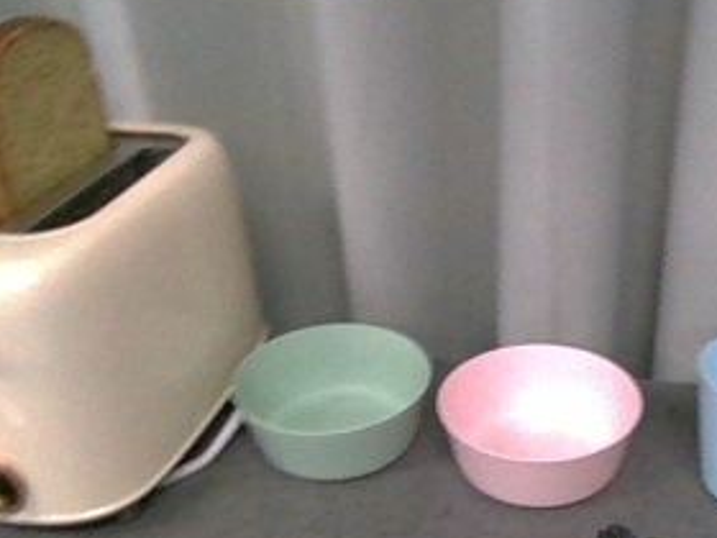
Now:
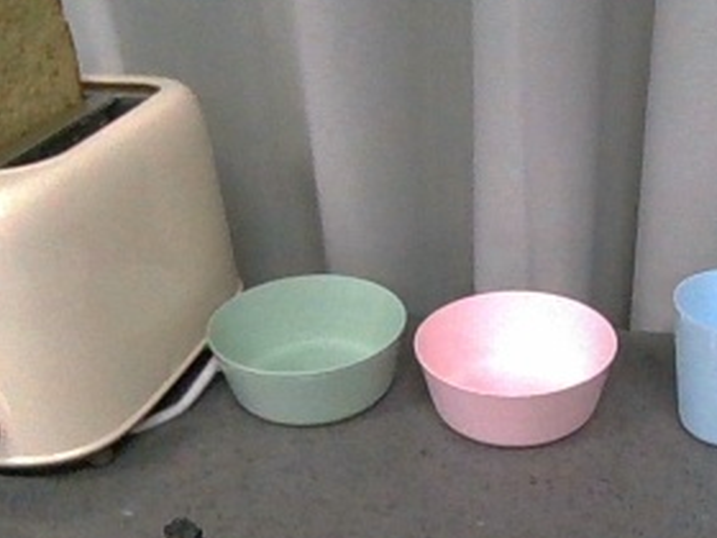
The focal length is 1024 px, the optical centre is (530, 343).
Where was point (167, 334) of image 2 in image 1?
[191, 386]
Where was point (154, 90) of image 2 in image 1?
[183, 141]
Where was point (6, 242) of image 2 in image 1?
[36, 310]
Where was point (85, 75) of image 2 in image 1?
[113, 122]
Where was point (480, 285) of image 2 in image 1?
[504, 333]
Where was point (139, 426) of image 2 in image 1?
[164, 481]
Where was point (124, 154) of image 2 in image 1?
[151, 214]
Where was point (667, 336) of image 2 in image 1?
[690, 390]
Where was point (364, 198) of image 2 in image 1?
[389, 246]
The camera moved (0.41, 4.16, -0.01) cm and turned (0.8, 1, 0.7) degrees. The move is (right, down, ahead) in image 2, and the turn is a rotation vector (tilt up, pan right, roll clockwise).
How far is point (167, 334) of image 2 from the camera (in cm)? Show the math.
Same point in image 1: (191, 386)
Lens distortion: small
Corrected for the turn = (191, 386) rotated by (-0.8, -1, -0.7) degrees = (171, 405)
Disparity in y = 405 - 334 = 71 px
Pixels from centre = 405 - 343 = 62 px
Depth = (focal length · move down - pixels from centre · move ahead) / disparity = (1024 · 4.16 - 62 · (-0.01)) / 71 = (4259.84 - (-0.62)) / 71 = 4260.46 / 71 = 60.0 cm
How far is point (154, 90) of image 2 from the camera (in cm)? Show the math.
Same point in image 1: (183, 141)
Lens distortion: small
Corrected for the turn = (183, 141) rotated by (-0.8, -1, -0.7) degrees = (162, 159)
Disparity in y = 159 - 90 = 69 px
Pixels from centre = 159 - 343 = -184 px
Depth = (focal length · move down - pixels from centre · move ahead) / disparity = (1024 · 4.16 - (-184) · (-0.01)) / 69 = (4259.84 - 1.84) / 69 = 4258 / 69 = 61.7 cm
